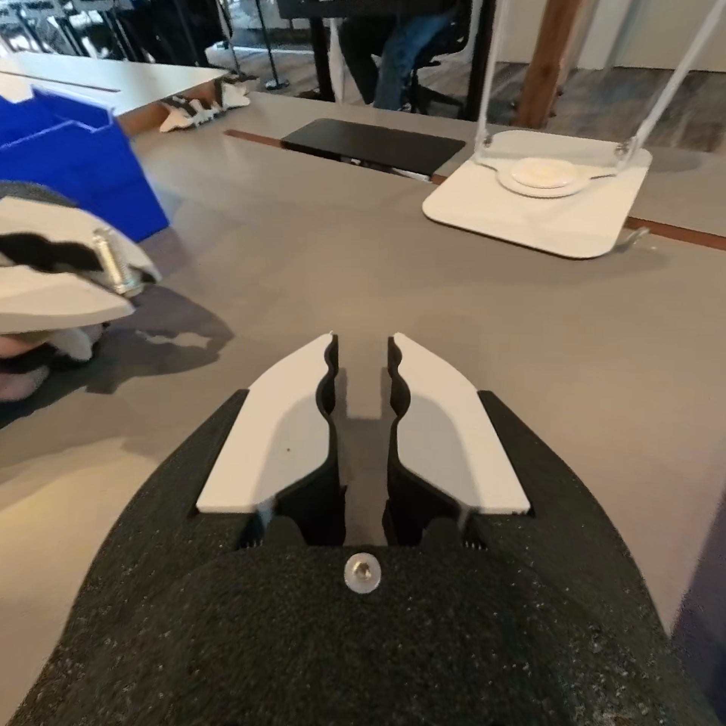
depth offset point (680, 338) relative to point (424, 575): 146 millimeters
range to point (637, 511): 143 millimeters
point (34, 165) vs point (624, 580) farther: point (34, 165)
point (489, 624) camera distance: 43 millimeters
point (299, 228) depth value: 310 millimeters
